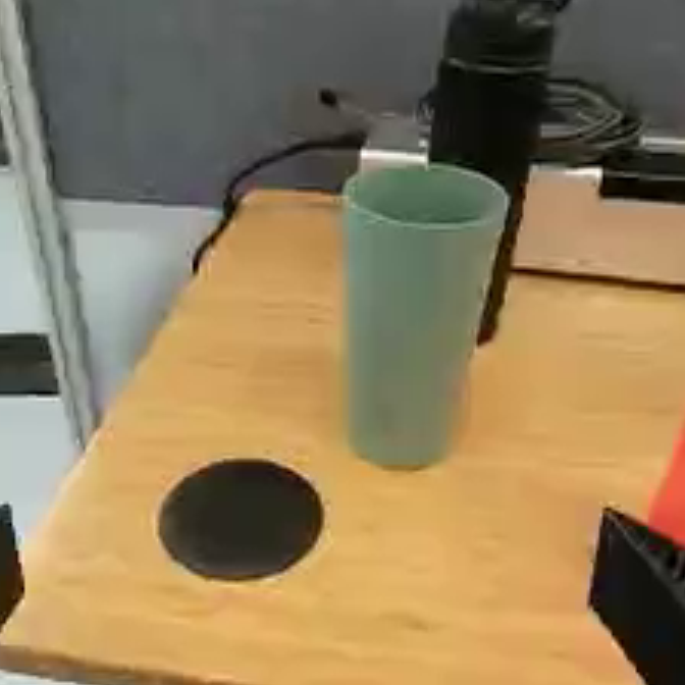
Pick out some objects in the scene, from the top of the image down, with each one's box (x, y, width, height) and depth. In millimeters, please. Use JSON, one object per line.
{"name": "green cup", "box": [342, 165, 166, 303], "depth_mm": 359}
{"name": "black round coaster", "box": [159, 459, 165, 122], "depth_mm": 416}

